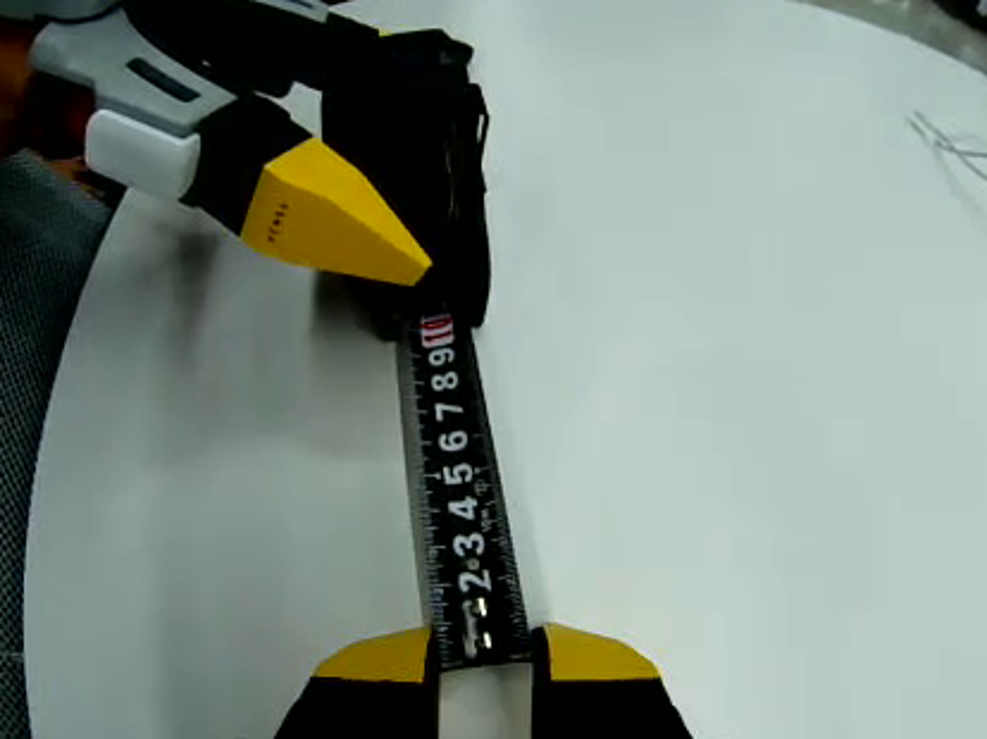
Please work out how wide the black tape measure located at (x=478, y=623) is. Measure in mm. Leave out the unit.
22
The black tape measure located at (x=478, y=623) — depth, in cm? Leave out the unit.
10.8
